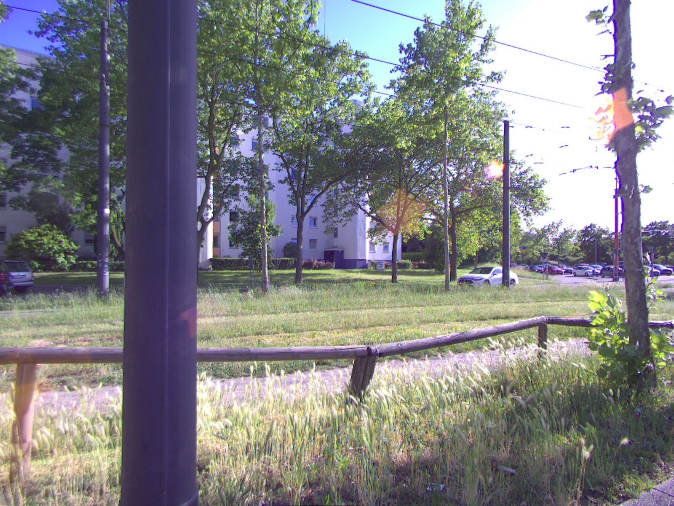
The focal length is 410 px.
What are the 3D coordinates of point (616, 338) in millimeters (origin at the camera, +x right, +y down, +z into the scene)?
(2933, 865, 4440)

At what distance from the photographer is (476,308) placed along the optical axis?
1106 centimetres

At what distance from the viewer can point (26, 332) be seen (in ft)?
21.7

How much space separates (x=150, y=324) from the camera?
295 inches

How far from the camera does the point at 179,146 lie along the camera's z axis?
1873mm

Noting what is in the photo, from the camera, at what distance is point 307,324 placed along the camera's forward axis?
8.45 meters

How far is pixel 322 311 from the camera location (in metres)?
10.7

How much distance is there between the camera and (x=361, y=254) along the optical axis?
52.4 metres

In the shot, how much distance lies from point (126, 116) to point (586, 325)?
16.3 feet

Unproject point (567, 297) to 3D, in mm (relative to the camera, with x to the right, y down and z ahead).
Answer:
(9009, 1684, 16465)

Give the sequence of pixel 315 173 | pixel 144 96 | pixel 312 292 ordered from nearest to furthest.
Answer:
pixel 144 96 < pixel 312 292 < pixel 315 173

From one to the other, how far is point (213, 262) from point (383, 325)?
3422 centimetres

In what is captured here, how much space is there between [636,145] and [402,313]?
6.40 metres

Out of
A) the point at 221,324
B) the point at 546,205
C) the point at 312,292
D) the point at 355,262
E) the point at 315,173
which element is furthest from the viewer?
the point at 355,262

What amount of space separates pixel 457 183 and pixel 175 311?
25.0 metres

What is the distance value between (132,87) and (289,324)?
7.06 meters

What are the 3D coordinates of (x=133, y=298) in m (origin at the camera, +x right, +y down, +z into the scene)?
(-6.24, 1.33, 12.52)

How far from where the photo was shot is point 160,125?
179cm

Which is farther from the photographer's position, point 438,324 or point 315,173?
point 315,173

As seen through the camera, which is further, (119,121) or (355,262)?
(355,262)

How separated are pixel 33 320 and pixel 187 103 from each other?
9.03m

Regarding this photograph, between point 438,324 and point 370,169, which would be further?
point 370,169

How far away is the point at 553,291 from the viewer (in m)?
18.0
